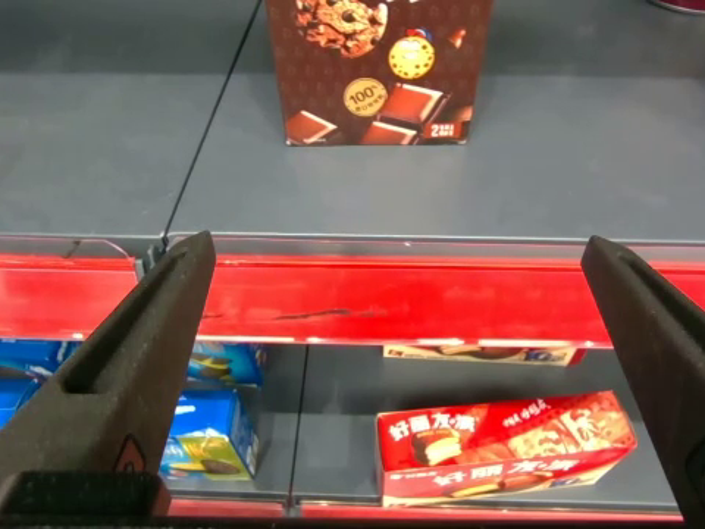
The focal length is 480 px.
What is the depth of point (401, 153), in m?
0.309
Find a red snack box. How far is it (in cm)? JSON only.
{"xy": [541, 443], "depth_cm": 46.4}
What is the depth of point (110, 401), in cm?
7.4
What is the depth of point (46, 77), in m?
0.376
